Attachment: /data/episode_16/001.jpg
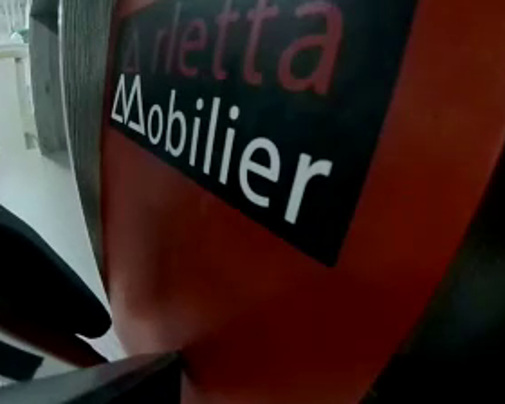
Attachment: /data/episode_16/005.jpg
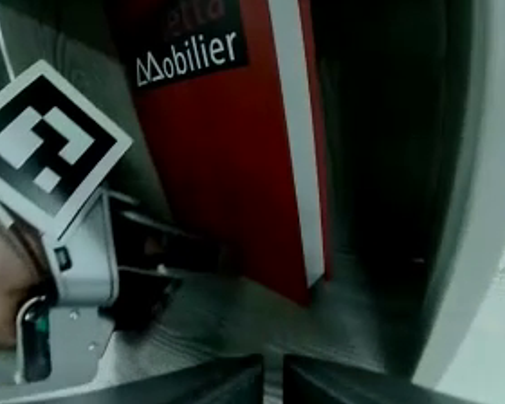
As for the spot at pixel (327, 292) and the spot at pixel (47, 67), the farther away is the spot at pixel (327, 292).
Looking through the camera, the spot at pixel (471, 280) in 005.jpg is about 6.1 cm away.
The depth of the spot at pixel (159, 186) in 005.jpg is 27.0 cm.
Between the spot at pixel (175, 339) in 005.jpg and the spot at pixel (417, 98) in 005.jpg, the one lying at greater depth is the spot at pixel (175, 339) in 005.jpg.
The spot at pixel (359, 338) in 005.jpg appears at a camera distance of 16.4 cm.
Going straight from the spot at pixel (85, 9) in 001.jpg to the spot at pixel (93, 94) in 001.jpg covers 4.6 cm.
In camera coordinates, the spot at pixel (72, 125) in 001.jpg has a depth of 13.7 cm.
